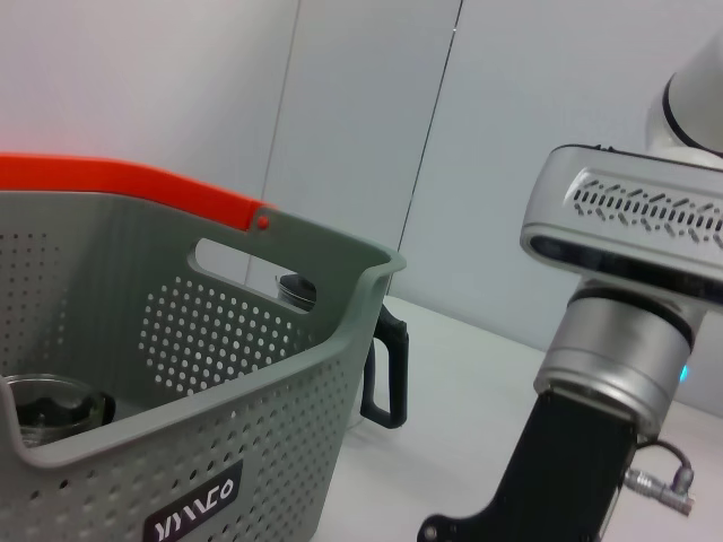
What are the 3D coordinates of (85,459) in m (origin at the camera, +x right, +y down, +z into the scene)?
(-0.084, 0.057, 0.216)

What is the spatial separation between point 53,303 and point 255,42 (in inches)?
11.40

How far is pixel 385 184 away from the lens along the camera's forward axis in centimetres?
95.3

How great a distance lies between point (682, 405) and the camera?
0.895 metres

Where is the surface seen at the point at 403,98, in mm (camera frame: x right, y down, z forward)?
(65, -235, 913)

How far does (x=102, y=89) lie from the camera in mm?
497

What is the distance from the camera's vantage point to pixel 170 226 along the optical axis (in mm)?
512

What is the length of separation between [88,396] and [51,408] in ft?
0.079

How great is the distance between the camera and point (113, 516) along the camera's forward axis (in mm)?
246

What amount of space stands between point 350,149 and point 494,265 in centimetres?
30.1

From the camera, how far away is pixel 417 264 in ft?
3.481

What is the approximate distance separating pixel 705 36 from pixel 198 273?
0.693m

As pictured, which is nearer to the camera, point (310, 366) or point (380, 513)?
point (310, 366)

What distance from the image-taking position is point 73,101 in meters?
0.479

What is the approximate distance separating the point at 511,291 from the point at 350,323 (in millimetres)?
677

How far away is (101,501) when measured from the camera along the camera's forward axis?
23.8cm

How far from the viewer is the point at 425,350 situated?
871 millimetres

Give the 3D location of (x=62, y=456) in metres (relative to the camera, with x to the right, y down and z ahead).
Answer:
(-0.087, 0.054, 0.208)

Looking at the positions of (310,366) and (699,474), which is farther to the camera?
(699,474)

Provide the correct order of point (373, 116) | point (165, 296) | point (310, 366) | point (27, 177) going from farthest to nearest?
point (373, 116)
point (165, 296)
point (27, 177)
point (310, 366)

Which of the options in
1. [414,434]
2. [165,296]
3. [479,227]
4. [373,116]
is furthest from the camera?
[479,227]

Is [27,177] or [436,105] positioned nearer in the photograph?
[27,177]

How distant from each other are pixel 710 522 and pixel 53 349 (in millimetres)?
565
